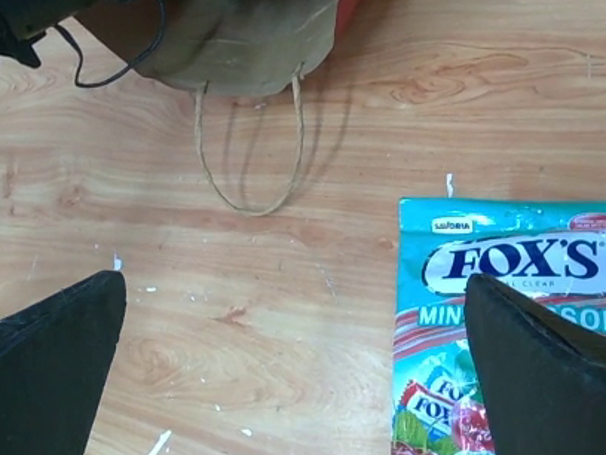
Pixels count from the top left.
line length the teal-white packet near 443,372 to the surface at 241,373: 0.14m
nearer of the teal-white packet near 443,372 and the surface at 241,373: the teal-white packet near 443,372
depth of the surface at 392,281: 0.33m
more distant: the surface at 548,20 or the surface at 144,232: the surface at 144,232
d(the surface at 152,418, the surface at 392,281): 0.19m
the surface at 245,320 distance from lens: 0.37m
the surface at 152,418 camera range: 0.39m
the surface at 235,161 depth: 0.41m
